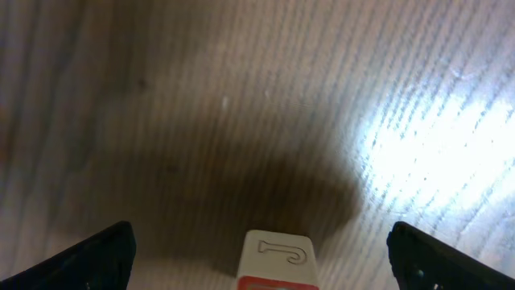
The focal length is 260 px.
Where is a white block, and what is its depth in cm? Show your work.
Position in the image: (278, 260)
Endpoints: (241, 260), (315, 260)
Span in pixels = 315 - 241 = 74 px
True span ≈ 2.9 cm
Depth = focal length * true span / span in pixels = 260 * 2.9 / 74 = 10.2 cm
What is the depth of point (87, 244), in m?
0.074
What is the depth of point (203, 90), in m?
0.105
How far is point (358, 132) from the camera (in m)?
0.105
